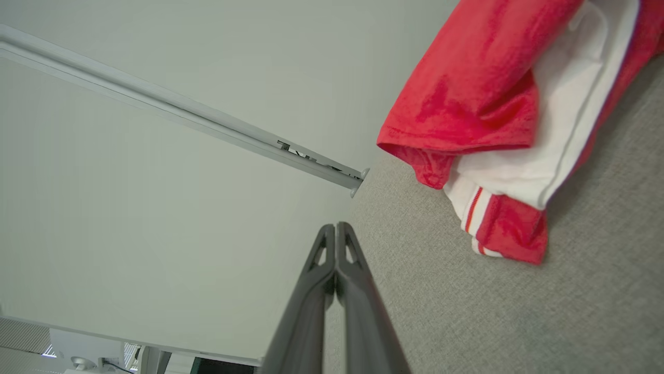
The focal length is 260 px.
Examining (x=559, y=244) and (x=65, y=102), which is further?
(x=65, y=102)

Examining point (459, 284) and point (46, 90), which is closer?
point (459, 284)

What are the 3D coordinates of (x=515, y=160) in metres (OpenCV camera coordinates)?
(0.123, -0.030, 0.168)

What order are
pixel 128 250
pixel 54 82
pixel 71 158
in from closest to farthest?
pixel 54 82 → pixel 71 158 → pixel 128 250

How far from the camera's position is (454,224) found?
0.209 m

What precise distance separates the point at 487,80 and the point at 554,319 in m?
0.137

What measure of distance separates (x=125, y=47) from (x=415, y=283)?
785 millimetres

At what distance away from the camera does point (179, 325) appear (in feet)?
3.158

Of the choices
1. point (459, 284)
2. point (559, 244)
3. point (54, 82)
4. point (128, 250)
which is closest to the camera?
point (559, 244)

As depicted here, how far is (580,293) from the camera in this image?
0.397 feet

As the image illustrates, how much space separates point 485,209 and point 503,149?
1.67 inches

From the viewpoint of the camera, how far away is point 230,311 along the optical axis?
95.7cm

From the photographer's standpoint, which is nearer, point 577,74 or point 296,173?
point 577,74

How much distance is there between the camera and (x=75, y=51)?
21.63 inches

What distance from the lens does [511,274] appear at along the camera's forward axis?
0.154 meters

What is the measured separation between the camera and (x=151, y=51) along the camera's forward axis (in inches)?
22.95

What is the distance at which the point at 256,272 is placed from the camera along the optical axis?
89.2 centimetres

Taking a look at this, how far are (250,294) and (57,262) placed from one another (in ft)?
1.986

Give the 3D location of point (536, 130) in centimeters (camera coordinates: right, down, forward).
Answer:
(12.6, -4.7, 15.4)

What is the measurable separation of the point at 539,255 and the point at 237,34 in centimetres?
70.0

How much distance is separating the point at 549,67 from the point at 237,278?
940mm

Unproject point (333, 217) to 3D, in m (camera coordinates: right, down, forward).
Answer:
(0.007, 0.037, 0.818)

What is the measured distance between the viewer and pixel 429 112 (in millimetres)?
188
